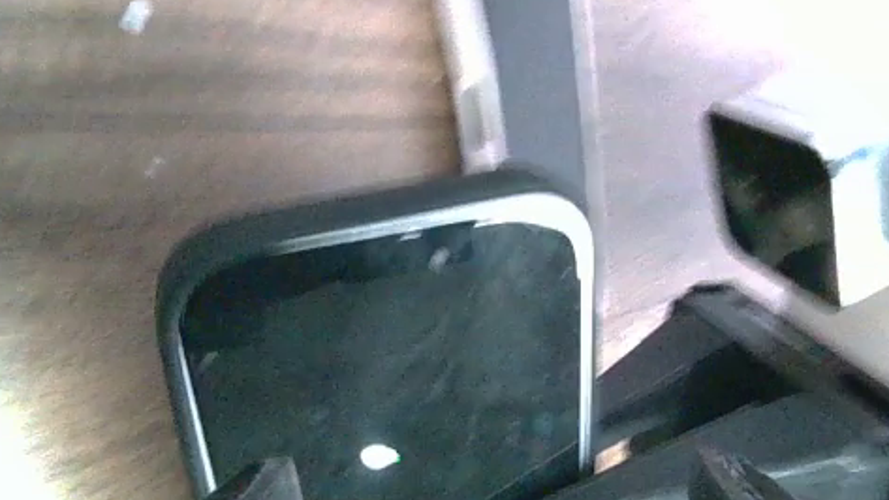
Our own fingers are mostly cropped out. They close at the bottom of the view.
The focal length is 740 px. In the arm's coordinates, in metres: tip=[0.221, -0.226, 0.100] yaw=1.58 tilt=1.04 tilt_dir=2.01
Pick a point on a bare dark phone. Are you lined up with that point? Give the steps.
Bare dark phone: at (401, 350)
Where the gripper would land if it went straight down: (269, 437)
Error right in the image ≈ 0.016 m
Error up in the image ≈ 0.013 m
Image right, in the arm's axes = (cos(yaw), sin(yaw)) = (cos(1.58), sin(1.58)) = (-0.009, 1.000)
Image up, in the arm's axes = (-sin(yaw), cos(yaw)) = (-1.000, -0.009)
Move = error right · image right + error up · image up = 0.016 · (-0.009, 1.000) + 0.013 · (-1.000, -0.009) = (-0.013, 0.016) m
Target = tip + move = (0.221, -0.226) + (-0.013, 0.016) = (0.208, -0.210) m
Length of the move = √((-0.013)² + 0.016²) = 0.021 m
Lined up (within 0.02 m)? 0.021 ≥ 0.02, so no
